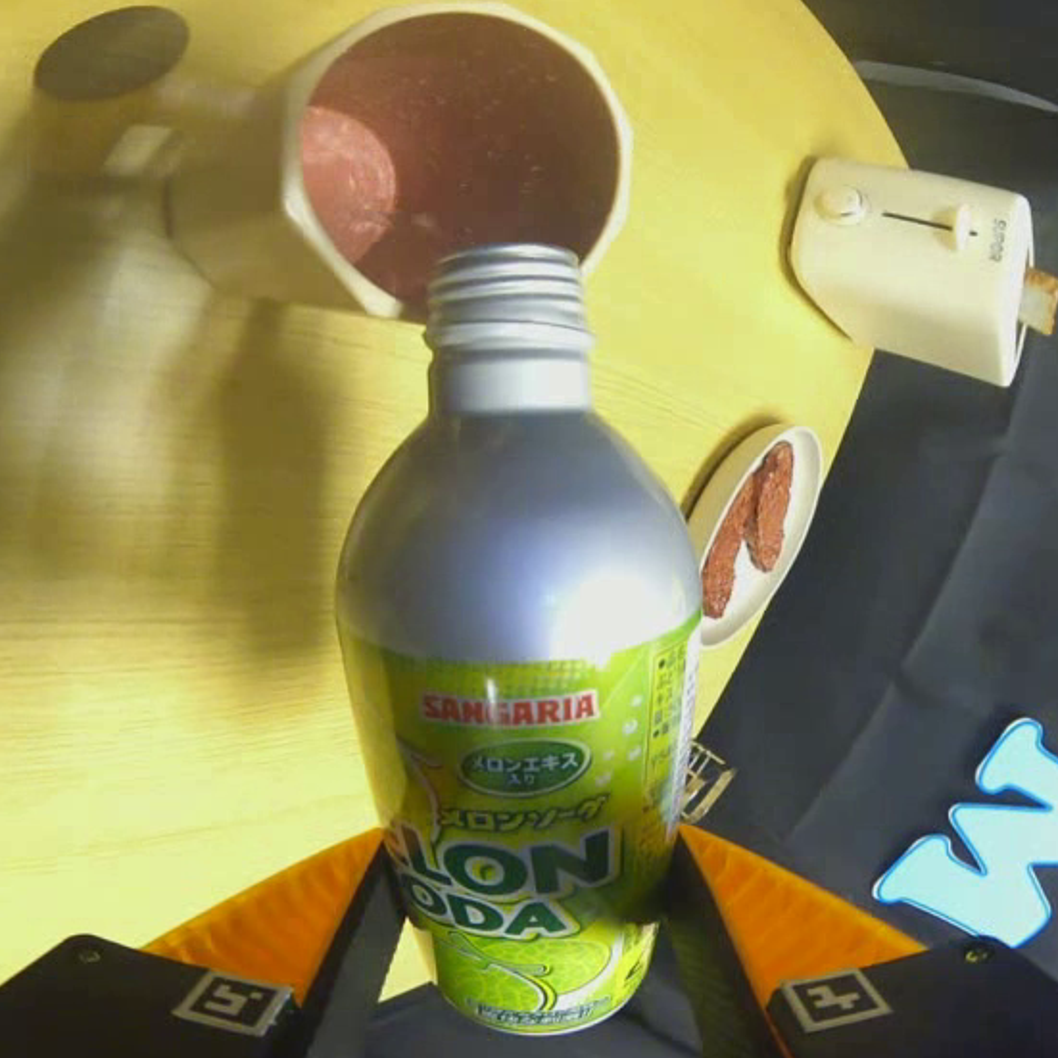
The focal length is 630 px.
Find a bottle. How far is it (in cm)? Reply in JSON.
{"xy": [513, 557], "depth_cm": 8.6}
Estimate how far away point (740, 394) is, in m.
0.42
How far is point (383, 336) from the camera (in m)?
0.24
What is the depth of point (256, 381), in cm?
20.9
